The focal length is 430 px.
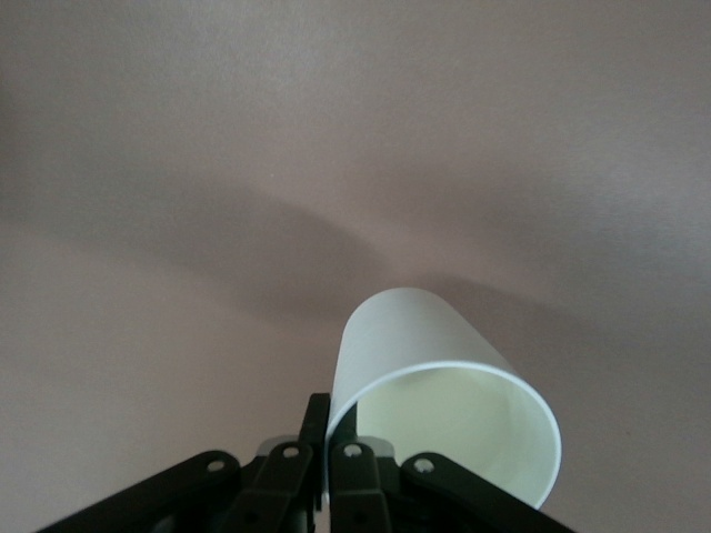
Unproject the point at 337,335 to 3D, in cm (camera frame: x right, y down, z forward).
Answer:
(-1.4, 4.2, 28.0)

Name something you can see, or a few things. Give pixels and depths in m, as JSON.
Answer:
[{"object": "cup", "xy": [438, 389], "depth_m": 0.211}]

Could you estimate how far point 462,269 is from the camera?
0.26 metres

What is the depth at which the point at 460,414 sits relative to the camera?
190 mm

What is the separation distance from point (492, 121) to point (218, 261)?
18.2 centimetres

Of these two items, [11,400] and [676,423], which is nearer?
[676,423]

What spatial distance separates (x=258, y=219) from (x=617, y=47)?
21.2 centimetres

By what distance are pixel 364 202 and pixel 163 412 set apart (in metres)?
0.21

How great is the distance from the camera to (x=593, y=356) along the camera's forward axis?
270 millimetres

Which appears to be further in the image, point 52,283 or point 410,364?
point 52,283

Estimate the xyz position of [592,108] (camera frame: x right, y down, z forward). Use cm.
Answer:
(12.3, -8.6, 22.5)

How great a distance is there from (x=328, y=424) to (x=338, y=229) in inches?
5.59

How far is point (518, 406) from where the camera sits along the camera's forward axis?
16.0cm

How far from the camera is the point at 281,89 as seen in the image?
23.5 centimetres

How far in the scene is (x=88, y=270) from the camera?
281 mm

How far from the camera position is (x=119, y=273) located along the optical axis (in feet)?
0.92

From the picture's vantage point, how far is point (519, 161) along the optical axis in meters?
0.24

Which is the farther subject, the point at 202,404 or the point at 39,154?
the point at 202,404
